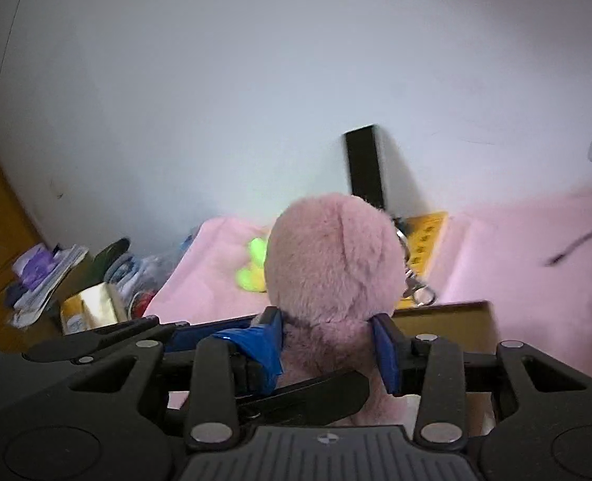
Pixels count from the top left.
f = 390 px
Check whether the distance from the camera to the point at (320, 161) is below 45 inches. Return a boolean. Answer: true
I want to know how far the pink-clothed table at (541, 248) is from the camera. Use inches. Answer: ~18.5 inches
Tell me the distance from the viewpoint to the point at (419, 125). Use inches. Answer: ~23.4 inches
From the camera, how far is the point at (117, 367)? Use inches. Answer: ~3.2 inches
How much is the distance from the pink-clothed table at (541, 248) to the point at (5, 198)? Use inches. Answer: ~111.3 inches
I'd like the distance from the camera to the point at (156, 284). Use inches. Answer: ~39.2 inches
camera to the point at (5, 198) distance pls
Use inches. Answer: ~82.1 inches
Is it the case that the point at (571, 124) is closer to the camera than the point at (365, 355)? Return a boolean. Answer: false
